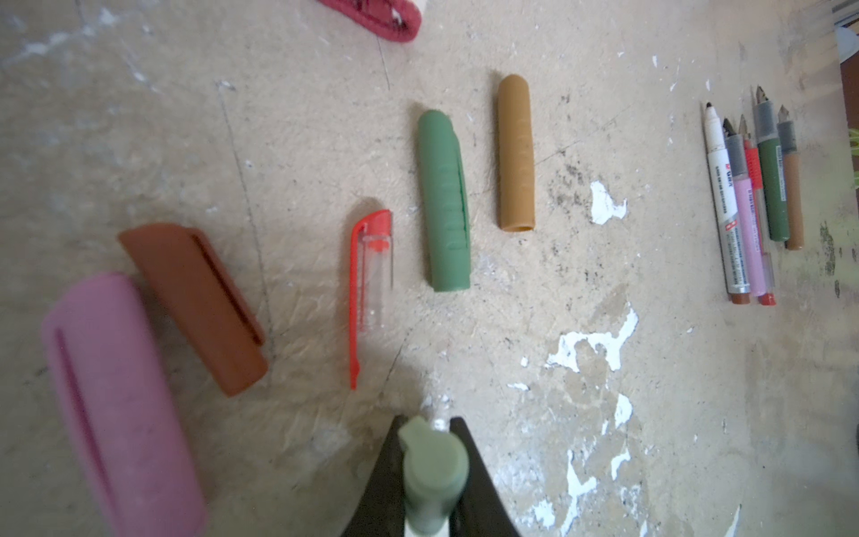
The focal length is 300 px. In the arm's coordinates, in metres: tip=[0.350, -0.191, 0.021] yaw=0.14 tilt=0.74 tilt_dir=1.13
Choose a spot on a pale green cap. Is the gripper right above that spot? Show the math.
Pale green cap: pixel (434, 470)
Spot straight below the gripper: (419, 428)
Error right in the picture: about -0.012 m (measured in the arm's xy plane; from this camera angle, the point appears right of the landing spot)
Error up in the picture: about 0.005 m (measured in the arm's xy plane; from this camera angle, the point appears below the landing spot)
Picture right, in the arm's axes = (cos(yaw), sin(yaw)) = (cos(0.14), sin(0.14)) = (0.990, 0.140)
Picture up, in the arm's axes = (-sin(yaw), cos(yaw)) = (-0.140, 0.990)
Move = error right * picture right + error up * picture up = -0.012 * (0.990, 0.140) + 0.005 * (-0.140, 0.990) = (-0.013, 0.003) m
New position = tip + move = (0.350, -0.191) + (-0.013, 0.003) = (0.337, -0.188) m
Length of the move = sqrt((-0.013)^2 + 0.003^2) = 0.013 m
Lined up (within 0.02 m)? 0.013 < 0.02, so yes
